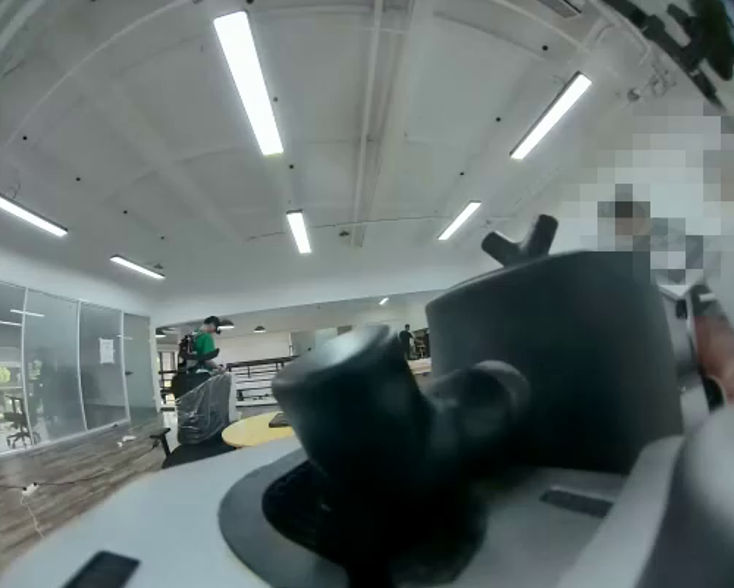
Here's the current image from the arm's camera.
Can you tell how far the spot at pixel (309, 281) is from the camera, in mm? about 4806 mm
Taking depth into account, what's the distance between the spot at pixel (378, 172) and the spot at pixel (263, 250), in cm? about 313.9 cm
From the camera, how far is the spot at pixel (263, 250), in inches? about 187.3 in
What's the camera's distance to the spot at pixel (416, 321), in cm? about 620.0 cm
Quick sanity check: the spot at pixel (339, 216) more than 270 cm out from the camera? yes
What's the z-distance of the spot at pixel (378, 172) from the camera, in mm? about 3056 mm
